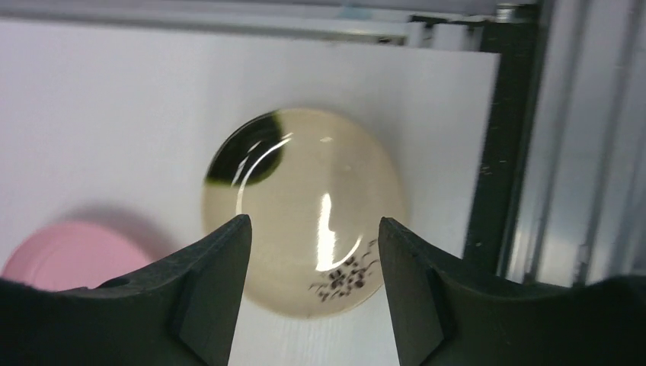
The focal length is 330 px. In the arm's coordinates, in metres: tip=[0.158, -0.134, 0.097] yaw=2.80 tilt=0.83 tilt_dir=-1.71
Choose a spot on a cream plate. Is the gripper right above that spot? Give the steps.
Cream plate: pixel (302, 173)
Where the gripper would land: (343, 198)
Error right in the picture ≈ -0.032 m
Error up in the picture ≈ 0.017 m
Picture right, in the arm's axes = (cos(yaw), sin(yaw)) = (cos(2.80), sin(2.80)) = (-0.942, 0.335)
Picture up, in the arm's axes = (-sin(yaw), cos(yaw)) = (-0.335, -0.942)
Move = error right × picture right + error up × picture up = -0.032 × (-0.942, 0.335) + 0.017 × (-0.335, -0.942) = (0.024, -0.027) m
Target = tip + move = (0.158, -0.134) + (0.024, -0.027) = (0.182, -0.161) m
Length of the move = √(0.024² + (-0.027)²) = 0.036 m
Lined up (within 0.02 m)? 0.036 ≥ 0.02, so no
